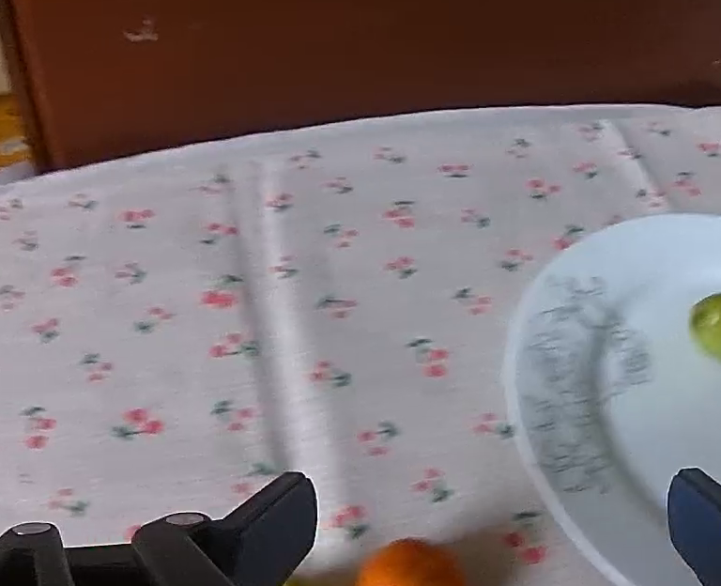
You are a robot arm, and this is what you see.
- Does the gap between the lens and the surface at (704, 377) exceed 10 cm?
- Yes.
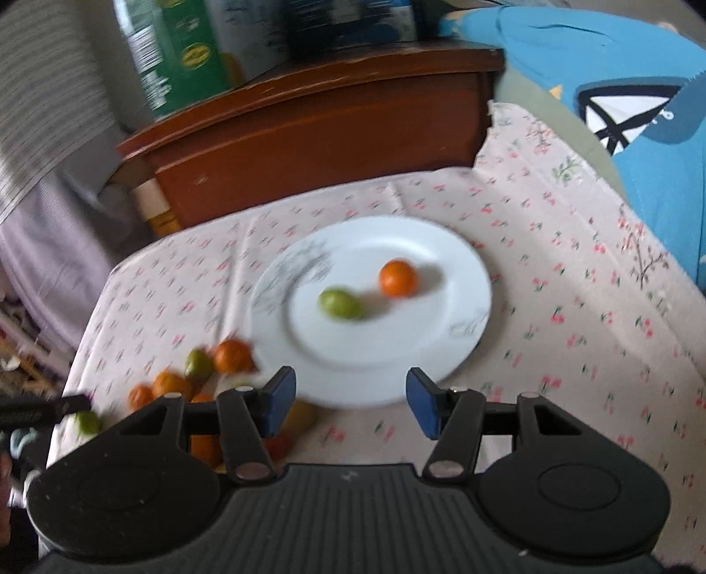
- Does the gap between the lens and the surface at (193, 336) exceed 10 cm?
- Yes.
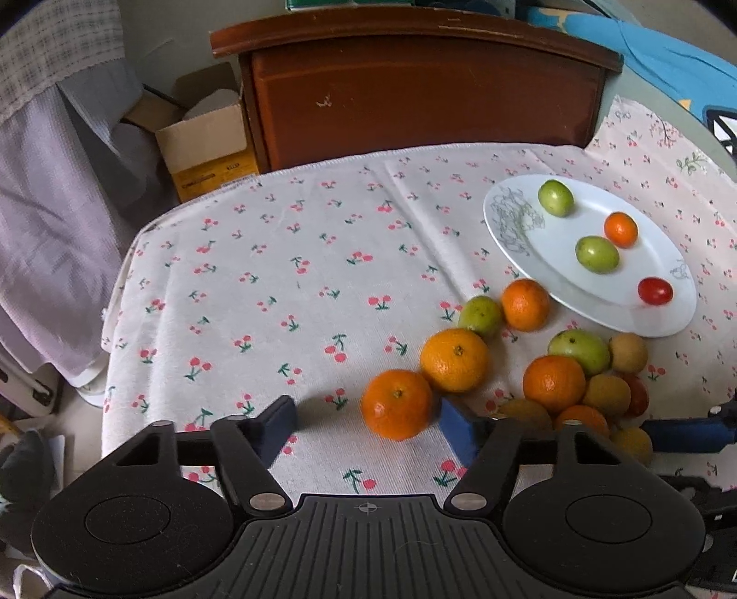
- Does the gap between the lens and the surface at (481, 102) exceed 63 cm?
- No.
